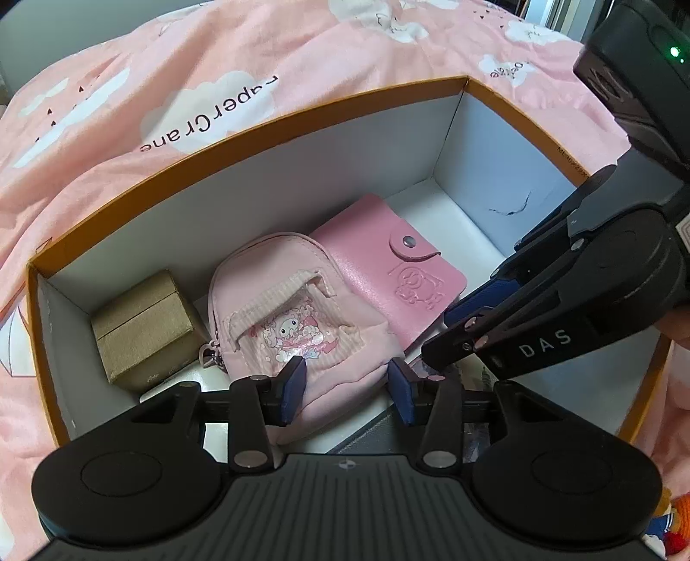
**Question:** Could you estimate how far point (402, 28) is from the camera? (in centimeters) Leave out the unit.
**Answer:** 42.4

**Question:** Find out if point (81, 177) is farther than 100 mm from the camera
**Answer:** yep

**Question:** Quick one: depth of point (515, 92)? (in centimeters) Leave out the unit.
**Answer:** 39.7

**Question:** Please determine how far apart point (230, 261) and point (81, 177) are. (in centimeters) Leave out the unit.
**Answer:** 20.8

